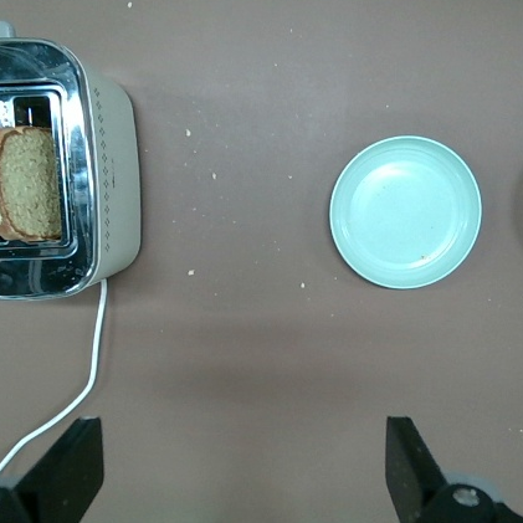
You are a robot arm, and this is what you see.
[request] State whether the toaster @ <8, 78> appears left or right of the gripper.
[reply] left
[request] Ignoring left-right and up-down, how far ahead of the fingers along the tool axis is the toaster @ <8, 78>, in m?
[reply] approx. 0.300 m
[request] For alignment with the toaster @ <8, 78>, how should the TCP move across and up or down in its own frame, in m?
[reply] 0.241 m to the left, 0.192 m up
